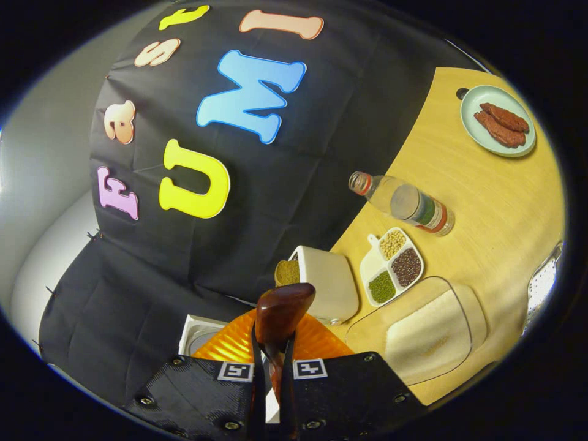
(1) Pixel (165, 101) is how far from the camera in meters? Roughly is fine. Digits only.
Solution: 0.46
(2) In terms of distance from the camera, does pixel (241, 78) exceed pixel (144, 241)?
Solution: no
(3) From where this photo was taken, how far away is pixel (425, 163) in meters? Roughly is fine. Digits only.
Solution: 0.36
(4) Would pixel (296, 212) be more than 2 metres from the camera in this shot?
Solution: no
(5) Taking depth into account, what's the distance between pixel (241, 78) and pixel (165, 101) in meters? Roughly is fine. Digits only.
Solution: 0.30
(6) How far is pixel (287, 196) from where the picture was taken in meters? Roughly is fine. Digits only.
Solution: 0.66
